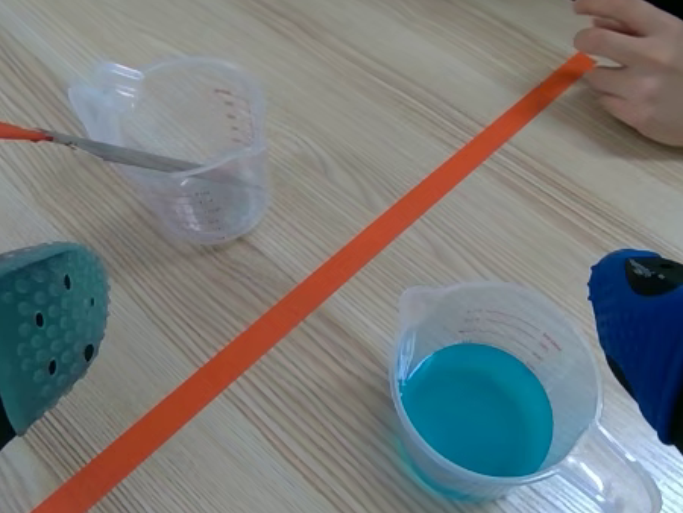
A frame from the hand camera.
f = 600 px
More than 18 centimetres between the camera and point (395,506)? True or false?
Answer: True
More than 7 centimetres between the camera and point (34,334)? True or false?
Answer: True
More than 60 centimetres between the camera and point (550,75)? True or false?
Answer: False
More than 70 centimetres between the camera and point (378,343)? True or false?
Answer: False
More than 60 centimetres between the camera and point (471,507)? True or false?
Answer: False
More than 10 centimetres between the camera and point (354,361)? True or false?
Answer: True
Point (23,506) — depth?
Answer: 31.5 centimetres from the camera.
